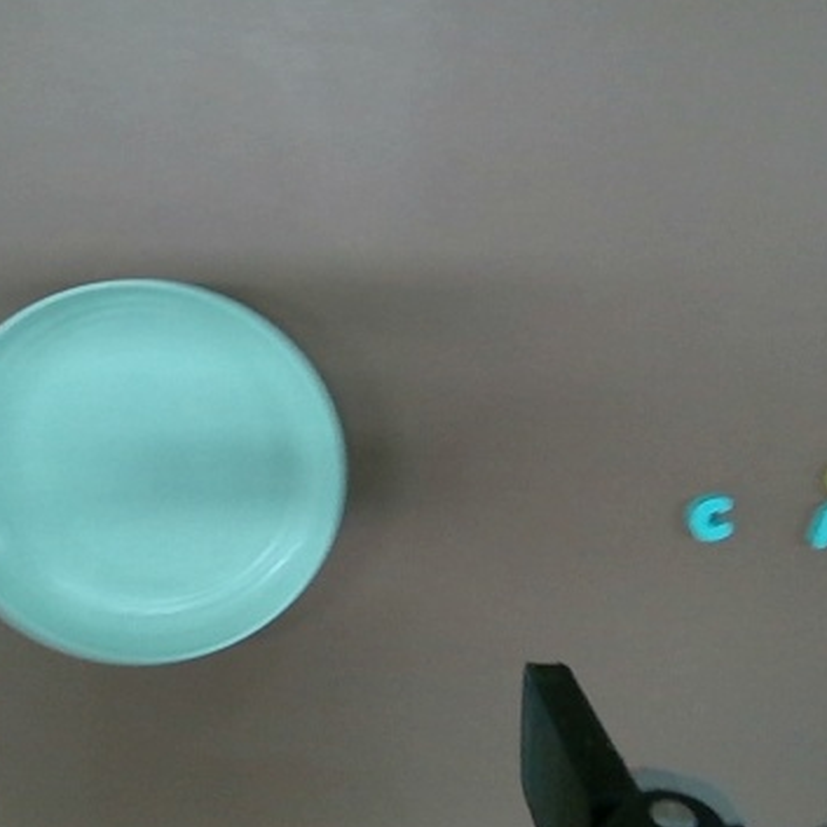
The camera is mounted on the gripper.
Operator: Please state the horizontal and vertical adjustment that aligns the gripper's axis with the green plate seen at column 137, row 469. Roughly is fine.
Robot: In the gripper's own frame, pointing the fingers straight at the green plate seen at column 137, row 469 calls for a shift of 8 centimetres to the left and 3 centimetres down.
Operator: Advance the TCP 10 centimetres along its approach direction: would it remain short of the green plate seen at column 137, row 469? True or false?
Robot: True
